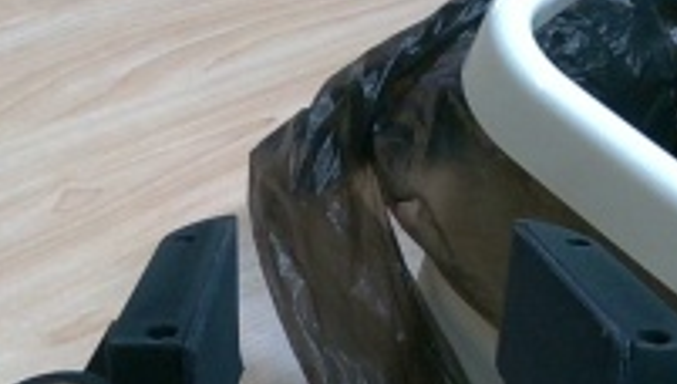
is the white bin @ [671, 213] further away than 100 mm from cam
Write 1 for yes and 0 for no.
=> 1
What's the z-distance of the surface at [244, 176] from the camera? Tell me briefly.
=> It's roughly 322 mm from the lens.
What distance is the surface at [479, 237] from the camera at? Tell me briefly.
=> About 171 mm from the camera.
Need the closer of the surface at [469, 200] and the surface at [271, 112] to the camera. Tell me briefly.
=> The nearer one is the surface at [469, 200].
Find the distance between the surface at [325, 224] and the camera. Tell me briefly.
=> Roughly 204 mm from the viewpoint.
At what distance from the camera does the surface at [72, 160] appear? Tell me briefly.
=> Somewhere near 310 mm.
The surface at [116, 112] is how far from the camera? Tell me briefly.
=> Around 337 mm.
